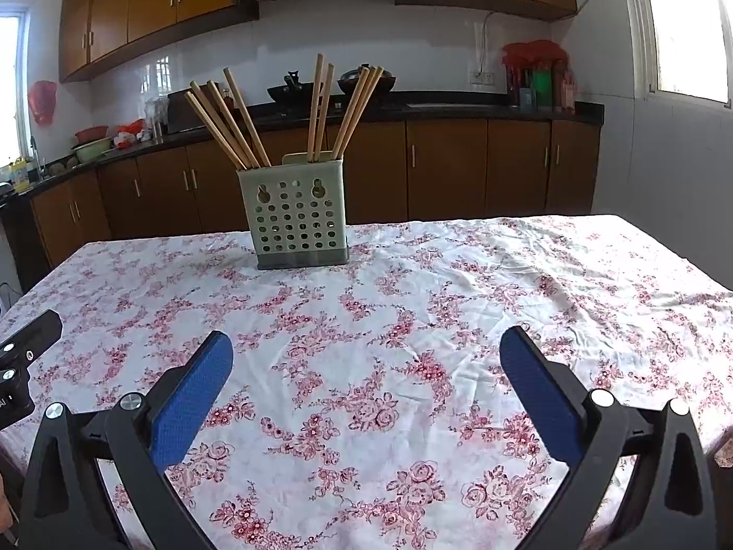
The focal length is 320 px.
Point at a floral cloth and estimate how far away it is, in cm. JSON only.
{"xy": [368, 438], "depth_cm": 20.0}
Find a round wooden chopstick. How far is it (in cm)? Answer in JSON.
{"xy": [191, 98], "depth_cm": 29.5}
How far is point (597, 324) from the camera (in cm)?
27.2
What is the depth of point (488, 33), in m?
1.72
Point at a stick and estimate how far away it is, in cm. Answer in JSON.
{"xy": [250, 160], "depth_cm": 36.7}
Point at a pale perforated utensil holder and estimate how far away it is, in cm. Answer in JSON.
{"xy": [293, 202], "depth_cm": 39.2}
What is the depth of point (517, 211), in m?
1.64
